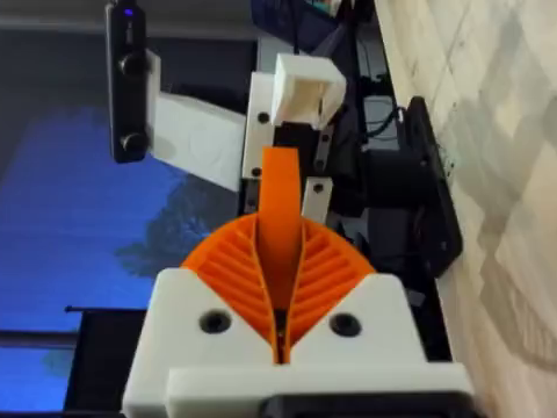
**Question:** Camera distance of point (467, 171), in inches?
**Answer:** 15 in

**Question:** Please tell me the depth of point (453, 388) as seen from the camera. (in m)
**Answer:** 0.09 m

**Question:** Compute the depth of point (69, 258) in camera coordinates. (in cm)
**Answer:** 279 cm

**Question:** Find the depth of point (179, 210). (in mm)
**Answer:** 2920 mm

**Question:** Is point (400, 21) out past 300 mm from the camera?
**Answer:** Yes

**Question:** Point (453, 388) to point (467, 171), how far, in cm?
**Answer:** 33 cm

